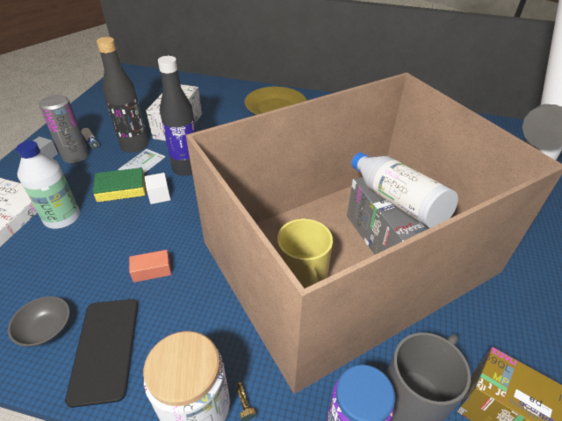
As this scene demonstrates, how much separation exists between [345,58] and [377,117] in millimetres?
367

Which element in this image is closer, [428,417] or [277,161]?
[428,417]

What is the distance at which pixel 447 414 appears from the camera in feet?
1.512

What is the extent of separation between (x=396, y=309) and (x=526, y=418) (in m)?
0.177

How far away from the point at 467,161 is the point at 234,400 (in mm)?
496

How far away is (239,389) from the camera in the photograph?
20.81 inches

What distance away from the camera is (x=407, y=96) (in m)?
0.727

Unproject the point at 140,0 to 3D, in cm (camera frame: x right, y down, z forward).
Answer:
(-36.2, -54.0, 107.4)

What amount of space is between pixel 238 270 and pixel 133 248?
23.7cm

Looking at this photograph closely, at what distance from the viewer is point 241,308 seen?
2.062 ft

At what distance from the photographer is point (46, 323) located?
0.603 metres

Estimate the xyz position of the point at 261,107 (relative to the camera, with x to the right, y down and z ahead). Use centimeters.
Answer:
(-4.9, -25.8, 104.2)

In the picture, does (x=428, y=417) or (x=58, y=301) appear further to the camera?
(x=58, y=301)

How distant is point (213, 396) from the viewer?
44.3 cm

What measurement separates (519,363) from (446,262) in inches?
5.62

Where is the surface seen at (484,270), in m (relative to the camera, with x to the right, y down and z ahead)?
(0.308, 0.091, 0.628)

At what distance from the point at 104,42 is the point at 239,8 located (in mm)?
391

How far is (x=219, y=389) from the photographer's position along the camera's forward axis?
1.476ft

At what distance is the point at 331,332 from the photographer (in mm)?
474

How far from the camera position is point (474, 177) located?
0.658 m
